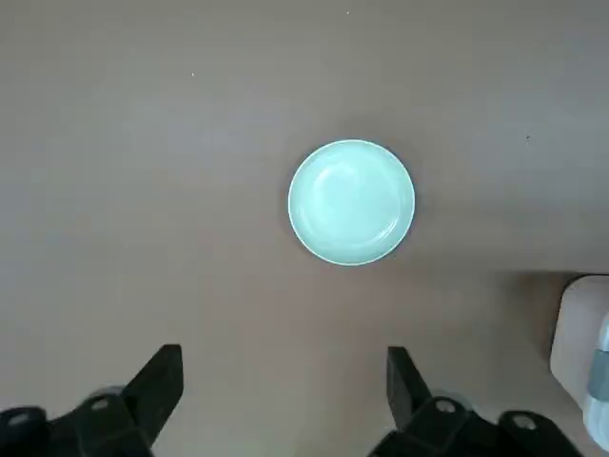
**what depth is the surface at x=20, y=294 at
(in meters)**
0.690 m

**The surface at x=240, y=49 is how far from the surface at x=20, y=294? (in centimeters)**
60.5 cm

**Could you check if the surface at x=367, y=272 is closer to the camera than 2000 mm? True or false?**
true

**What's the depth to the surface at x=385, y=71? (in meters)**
0.573 m

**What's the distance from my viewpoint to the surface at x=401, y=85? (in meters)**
0.574 m

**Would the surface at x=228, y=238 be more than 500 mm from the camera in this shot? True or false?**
true

